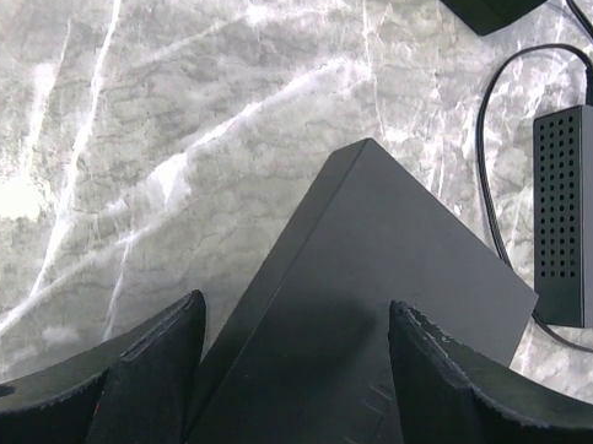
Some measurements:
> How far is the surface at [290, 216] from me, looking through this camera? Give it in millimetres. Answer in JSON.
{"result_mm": 171}
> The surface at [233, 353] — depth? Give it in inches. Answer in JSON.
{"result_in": 5.2}
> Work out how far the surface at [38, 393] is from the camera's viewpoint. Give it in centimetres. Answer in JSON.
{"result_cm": 7.4}
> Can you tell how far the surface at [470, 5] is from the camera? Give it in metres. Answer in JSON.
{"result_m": 0.205}
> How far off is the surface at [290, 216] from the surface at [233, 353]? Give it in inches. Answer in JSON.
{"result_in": 2.2}
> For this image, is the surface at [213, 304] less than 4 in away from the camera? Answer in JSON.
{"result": false}
